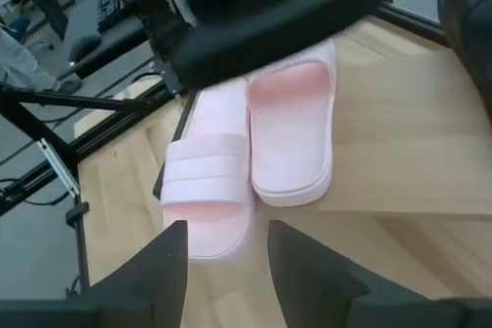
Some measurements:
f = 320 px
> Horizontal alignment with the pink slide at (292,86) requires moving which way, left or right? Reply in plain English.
The side of the gripper that the pink slide at (292,86) is on is the right.
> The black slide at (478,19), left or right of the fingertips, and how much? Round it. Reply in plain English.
Seen from the wrist camera, the black slide at (478,19) is offset from the fingertips by 23 centimeters to the right.
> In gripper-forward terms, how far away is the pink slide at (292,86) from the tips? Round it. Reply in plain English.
The gripper's remaining advance to be level with the pink slide at (292,86) is 26 centimeters.
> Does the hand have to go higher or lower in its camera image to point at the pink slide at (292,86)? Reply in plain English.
Judging by the wrist camera, the tool tip reaches alignment with the pink slide at (292,86) by moving up.
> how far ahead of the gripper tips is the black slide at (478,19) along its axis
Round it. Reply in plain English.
Looking down the gripper's axis, the fingertips are behind the black slide at (478,19) by 21 centimeters.
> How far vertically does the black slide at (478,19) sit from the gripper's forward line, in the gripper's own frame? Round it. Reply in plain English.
The tool-frame vertical offset from the gripper line to the black slide at (478,19) comes out to 9 centimeters up.
